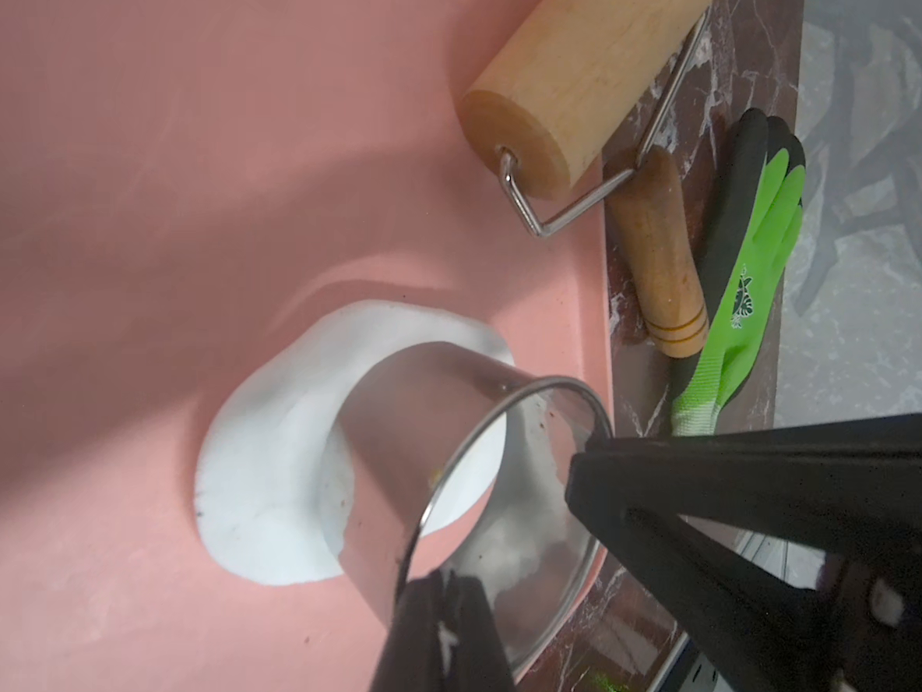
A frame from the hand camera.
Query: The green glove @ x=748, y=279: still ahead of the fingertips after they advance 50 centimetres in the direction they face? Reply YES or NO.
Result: NO.
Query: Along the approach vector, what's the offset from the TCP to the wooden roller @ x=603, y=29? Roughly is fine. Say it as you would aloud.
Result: Ten centimetres.
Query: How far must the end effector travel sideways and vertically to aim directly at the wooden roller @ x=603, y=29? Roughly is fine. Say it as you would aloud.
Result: Right by four centimetres, up by nine centimetres.
